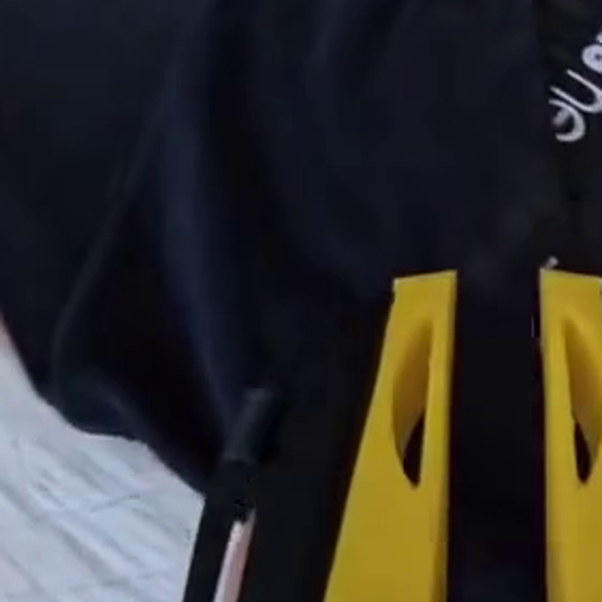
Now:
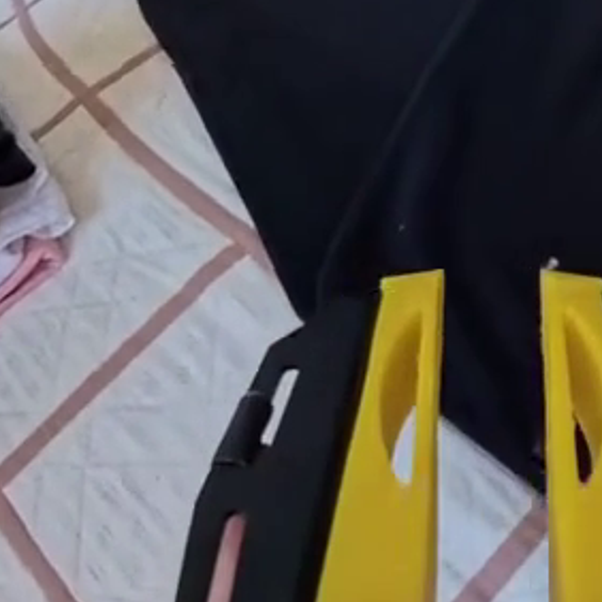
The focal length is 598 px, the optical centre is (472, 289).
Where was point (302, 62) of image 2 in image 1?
[35, 79]
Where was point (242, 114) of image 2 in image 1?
out of view
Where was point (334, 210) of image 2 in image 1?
[74, 260]
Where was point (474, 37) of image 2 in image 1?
[232, 9]
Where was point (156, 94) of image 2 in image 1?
out of view
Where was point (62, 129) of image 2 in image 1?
out of view
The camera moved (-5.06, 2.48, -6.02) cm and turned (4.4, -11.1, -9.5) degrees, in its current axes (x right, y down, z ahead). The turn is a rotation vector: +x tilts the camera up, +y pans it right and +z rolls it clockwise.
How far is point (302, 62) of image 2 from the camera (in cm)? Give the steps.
Same point in image 1: (35, 79)
Lens distortion: too large to triangulate
Depth ≈ 37.8 cm
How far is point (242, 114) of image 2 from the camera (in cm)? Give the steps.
Same point in image 1: out of view, so can't triangulate
Depth ≈ 35.8 cm
